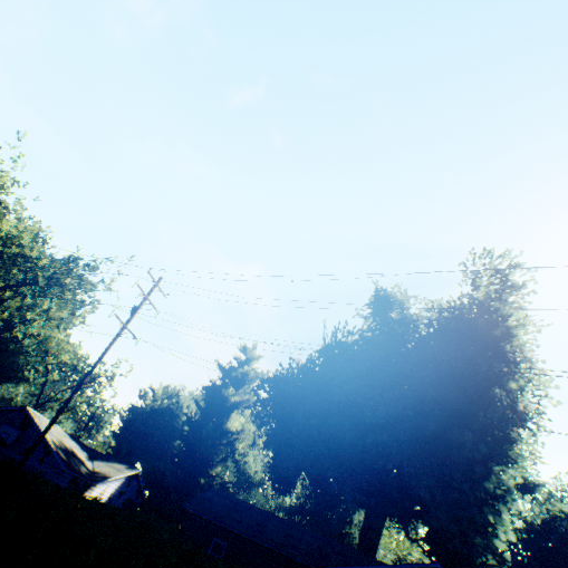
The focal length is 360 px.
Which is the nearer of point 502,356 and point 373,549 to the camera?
point 502,356

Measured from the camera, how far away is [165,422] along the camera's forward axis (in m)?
56.9

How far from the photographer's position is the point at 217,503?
28174mm

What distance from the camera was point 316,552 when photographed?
2556 centimetres

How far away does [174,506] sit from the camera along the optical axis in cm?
3504

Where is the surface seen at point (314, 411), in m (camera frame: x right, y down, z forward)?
(2.78, 11.79, 33.51)

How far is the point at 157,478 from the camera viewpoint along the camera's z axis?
38507 millimetres

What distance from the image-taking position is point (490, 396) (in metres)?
26.2

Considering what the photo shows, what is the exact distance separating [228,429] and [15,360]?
52333 mm

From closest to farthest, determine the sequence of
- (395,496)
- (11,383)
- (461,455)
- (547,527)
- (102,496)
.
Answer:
(461,455) → (395,496) → (102,496) → (547,527) → (11,383)

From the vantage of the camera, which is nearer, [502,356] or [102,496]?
[502,356]

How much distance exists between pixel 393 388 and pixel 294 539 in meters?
13.0

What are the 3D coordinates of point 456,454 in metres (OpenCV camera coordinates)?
(11.27, 11.14, 23.74)

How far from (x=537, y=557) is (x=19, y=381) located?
86.4 m

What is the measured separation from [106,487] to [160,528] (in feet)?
19.9

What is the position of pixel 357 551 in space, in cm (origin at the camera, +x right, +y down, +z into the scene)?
(576, 2095, 2875)

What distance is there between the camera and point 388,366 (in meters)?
26.6

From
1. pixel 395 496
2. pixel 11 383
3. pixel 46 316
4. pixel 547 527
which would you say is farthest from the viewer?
pixel 11 383

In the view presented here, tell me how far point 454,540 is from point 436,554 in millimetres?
10388

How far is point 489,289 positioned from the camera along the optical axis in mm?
30665

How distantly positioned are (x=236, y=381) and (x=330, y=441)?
18.2 m

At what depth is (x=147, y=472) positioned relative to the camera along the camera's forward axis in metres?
40.0

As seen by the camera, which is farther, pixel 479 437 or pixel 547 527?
pixel 547 527
